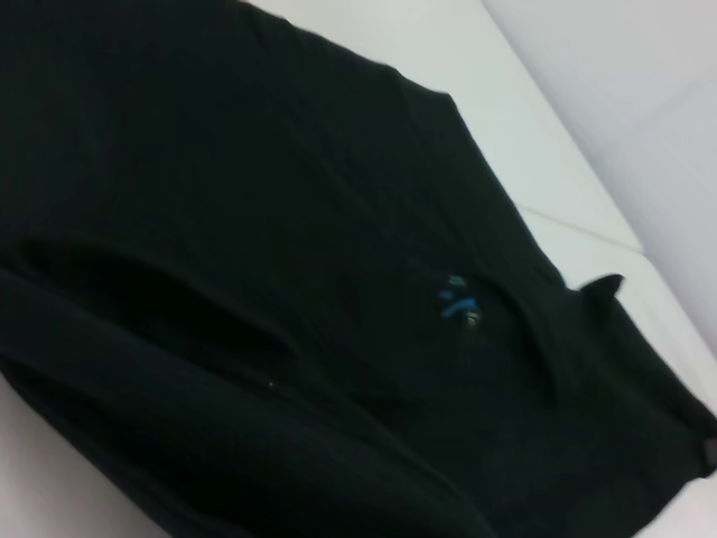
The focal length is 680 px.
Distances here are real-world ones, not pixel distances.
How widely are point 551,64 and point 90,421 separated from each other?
96.7 centimetres

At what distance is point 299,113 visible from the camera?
429 millimetres

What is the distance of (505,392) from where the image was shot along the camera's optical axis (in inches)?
15.71

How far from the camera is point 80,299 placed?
241 mm

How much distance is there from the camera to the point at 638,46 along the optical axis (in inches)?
37.40

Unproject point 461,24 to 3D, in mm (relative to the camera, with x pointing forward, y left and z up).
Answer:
(927, -149, 336)

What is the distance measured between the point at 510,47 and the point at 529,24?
0.144ft

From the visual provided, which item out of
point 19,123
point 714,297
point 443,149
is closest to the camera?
point 19,123

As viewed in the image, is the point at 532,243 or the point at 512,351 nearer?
the point at 512,351

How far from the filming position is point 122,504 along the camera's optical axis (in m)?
0.211

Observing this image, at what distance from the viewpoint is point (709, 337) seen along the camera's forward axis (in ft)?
2.803

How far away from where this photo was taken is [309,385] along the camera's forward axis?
0.941ft

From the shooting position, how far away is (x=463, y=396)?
14.47 inches

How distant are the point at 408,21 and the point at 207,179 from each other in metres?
0.503

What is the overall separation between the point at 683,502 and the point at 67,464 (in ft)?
1.508

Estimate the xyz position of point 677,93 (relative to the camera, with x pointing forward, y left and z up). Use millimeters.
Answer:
(912, -431, 238)

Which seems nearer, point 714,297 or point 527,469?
point 527,469

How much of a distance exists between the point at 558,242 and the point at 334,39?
286 mm

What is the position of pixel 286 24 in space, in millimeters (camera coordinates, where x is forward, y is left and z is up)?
(496, 46, 180)

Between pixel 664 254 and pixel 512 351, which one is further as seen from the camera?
pixel 664 254

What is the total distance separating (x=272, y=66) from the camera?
44.1cm

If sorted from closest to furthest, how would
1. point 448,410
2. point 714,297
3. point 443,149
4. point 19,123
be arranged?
point 19,123 < point 448,410 < point 443,149 < point 714,297

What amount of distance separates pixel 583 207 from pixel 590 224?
0.093ft
